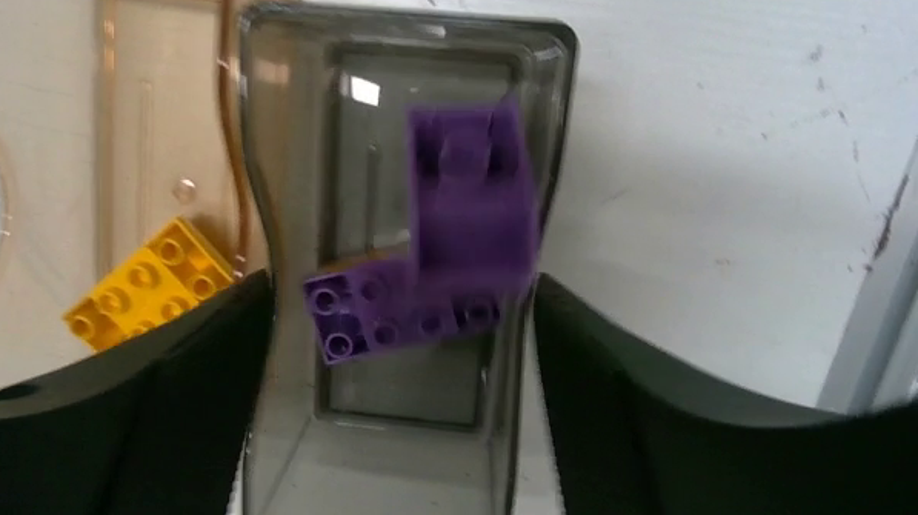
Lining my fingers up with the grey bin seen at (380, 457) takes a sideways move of 0.01 m to the left.
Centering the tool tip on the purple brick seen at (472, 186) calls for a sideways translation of 0.02 m to the right.
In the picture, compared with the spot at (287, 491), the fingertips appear higher.
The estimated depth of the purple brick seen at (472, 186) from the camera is 0.16 m.
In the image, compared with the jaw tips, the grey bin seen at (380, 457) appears lower.
